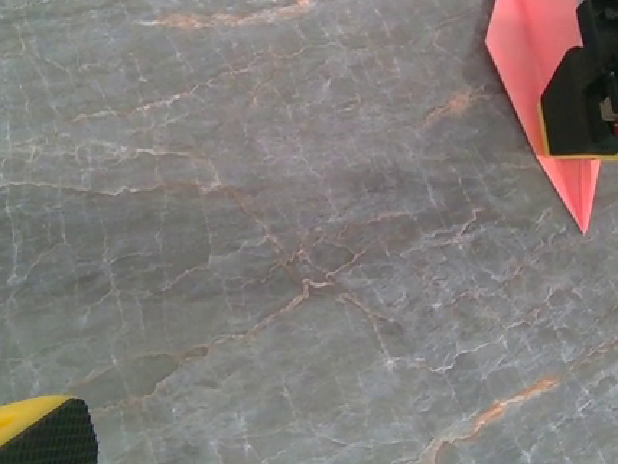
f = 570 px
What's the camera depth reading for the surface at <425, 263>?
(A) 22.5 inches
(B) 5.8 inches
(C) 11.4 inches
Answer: C
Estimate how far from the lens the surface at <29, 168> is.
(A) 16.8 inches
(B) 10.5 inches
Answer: B
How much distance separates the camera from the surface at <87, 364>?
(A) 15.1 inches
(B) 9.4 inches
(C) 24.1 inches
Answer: B
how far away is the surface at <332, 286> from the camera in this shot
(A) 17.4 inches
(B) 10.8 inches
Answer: B
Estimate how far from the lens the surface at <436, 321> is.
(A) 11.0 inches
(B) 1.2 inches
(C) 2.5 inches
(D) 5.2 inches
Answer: A
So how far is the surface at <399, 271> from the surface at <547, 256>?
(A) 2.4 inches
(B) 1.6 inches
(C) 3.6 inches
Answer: C
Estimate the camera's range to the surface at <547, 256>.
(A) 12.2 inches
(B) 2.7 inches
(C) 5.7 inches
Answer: A
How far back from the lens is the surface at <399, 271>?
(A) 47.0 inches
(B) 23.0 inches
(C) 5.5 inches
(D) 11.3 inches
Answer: D
